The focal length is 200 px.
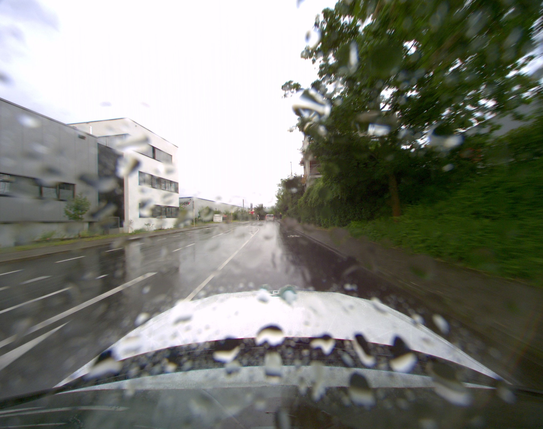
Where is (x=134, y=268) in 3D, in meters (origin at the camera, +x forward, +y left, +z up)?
(22.28, 15.40, -6.02)

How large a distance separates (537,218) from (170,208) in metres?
32.5

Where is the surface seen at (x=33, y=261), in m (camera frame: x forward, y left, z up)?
(7.82, 9.31, -1.83)

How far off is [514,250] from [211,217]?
45196 millimetres

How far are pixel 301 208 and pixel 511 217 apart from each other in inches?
888

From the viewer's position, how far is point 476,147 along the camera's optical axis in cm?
731

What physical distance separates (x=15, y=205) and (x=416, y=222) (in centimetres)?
2184

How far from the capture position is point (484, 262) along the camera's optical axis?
440 cm

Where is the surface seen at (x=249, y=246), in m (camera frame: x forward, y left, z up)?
(9.76, 1.24, -1.56)

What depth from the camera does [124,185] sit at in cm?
2194

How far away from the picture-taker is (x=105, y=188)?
19812 mm

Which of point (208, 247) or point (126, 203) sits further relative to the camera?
point (126, 203)

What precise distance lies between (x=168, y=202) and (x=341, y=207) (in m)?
24.5

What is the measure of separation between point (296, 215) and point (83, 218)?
23.2 metres

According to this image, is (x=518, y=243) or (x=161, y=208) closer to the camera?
(x=518, y=243)

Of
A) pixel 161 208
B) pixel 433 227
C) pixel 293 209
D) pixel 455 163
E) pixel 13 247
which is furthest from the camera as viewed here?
pixel 293 209

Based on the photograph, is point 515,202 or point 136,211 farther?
point 136,211

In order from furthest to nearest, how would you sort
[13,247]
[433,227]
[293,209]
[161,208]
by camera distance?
[293,209]
[161,208]
[13,247]
[433,227]

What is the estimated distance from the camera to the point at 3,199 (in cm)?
1219

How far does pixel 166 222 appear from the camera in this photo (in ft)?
91.4

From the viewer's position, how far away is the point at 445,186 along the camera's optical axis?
26.6ft

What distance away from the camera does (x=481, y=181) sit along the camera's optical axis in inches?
225

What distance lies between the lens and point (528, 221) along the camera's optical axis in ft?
14.1
